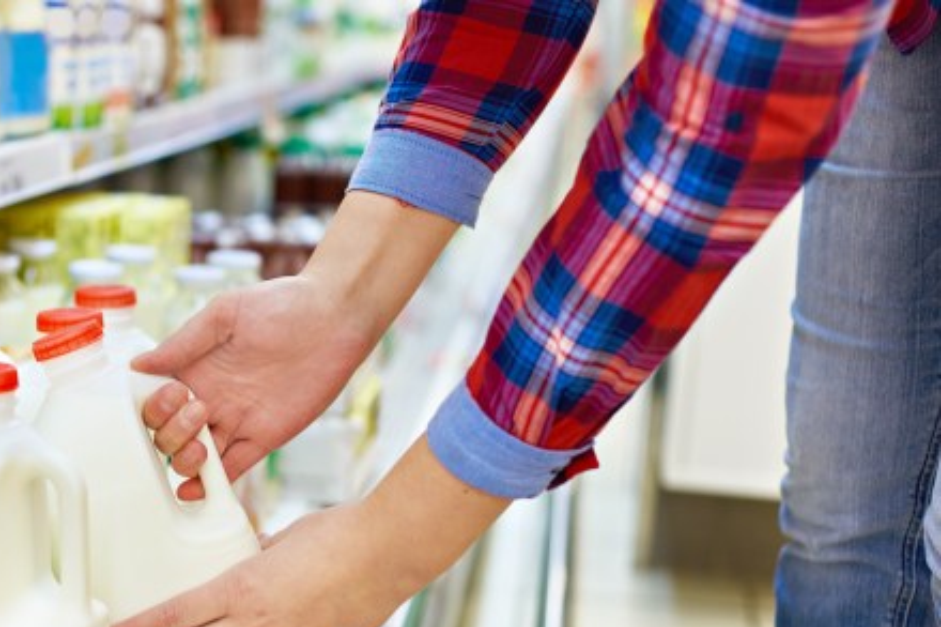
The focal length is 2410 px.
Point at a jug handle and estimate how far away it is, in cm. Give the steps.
Pixel: (67, 516)
Endpoints: (48, 450), (88, 604)
Size in the image = √((88 − 48)² + (604 − 450)²) = 159 px
Actual size ≈ 7.4 cm
Depth = focal length × actual size / size in the image = 2410 × 7.4 / 159 = 112.2 cm
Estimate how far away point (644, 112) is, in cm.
107.2
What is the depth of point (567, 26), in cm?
132.4
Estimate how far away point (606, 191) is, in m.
1.090
